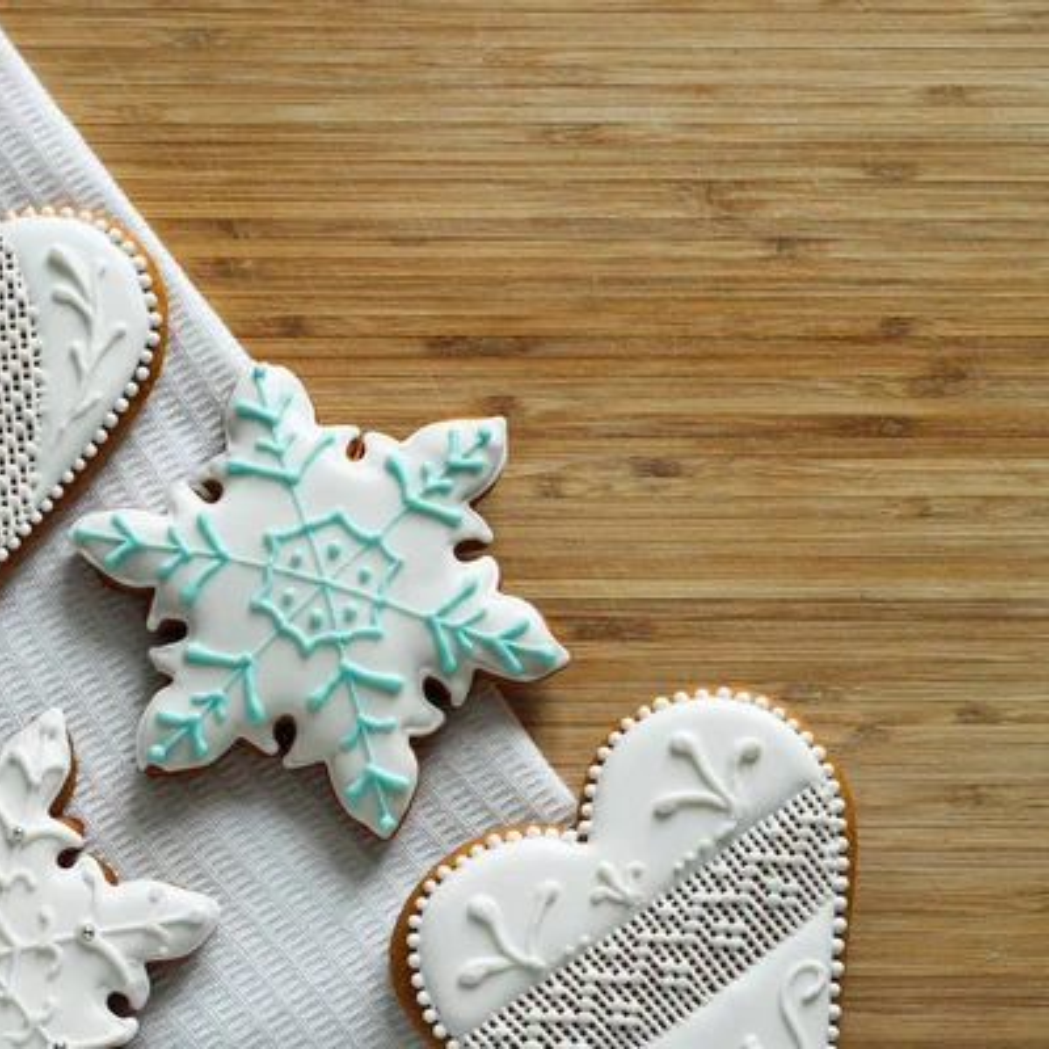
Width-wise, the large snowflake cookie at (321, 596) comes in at 8.7 centimeters.
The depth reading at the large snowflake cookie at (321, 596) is 54.5 centimeters.
